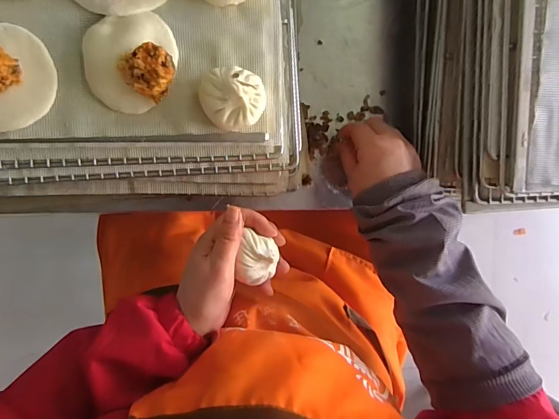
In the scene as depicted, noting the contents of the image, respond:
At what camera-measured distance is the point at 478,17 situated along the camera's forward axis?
0.418m

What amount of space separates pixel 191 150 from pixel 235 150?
0.043m

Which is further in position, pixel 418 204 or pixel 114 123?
pixel 418 204

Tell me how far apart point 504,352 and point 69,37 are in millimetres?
484

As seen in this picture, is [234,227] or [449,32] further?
[449,32]

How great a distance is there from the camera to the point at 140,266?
48.4 centimetres

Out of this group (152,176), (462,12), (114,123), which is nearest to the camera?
(114,123)

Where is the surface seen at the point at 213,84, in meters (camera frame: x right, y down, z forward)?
(-0.057, -0.106, 0.324)

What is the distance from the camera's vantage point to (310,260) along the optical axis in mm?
539

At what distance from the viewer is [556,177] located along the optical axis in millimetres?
419

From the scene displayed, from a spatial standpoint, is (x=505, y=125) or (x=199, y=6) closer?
(x=199, y=6)

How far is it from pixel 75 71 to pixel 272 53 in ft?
0.594

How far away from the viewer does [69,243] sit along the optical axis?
120.8 centimetres

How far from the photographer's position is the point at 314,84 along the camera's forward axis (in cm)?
48.5

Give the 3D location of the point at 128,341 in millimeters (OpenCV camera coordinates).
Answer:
(-126, 110, 311)

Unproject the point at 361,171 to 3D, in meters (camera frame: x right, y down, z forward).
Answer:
(0.087, -0.041, 0.428)

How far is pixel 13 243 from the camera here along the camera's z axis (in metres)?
1.090

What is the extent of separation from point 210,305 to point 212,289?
1.4 centimetres

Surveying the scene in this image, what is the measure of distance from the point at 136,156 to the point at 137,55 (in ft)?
0.308

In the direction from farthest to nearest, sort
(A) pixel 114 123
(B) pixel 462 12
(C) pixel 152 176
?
(B) pixel 462 12 → (C) pixel 152 176 → (A) pixel 114 123

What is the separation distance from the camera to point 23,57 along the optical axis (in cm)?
31.2

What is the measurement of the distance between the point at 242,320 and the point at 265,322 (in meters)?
0.023

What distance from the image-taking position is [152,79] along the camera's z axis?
315mm
